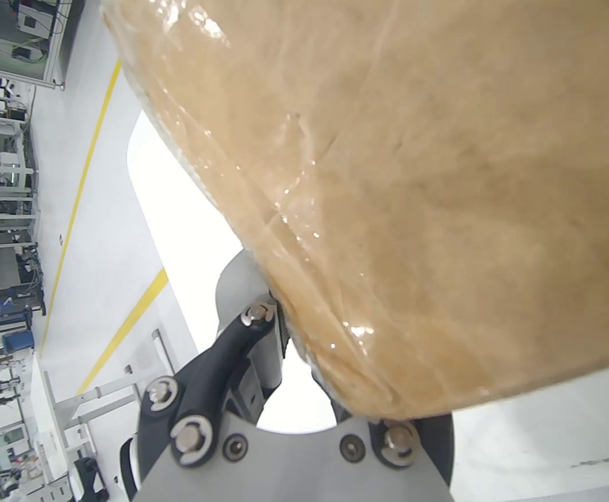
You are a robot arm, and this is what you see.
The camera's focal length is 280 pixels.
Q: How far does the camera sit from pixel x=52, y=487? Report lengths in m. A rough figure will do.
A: 2.5 m
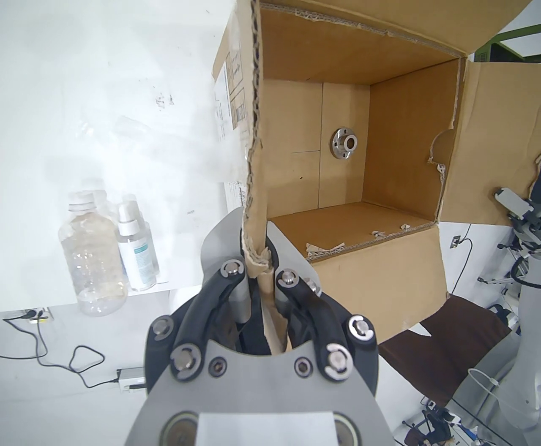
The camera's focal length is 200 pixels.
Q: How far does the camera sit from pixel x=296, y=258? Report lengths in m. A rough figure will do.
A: 0.1 m
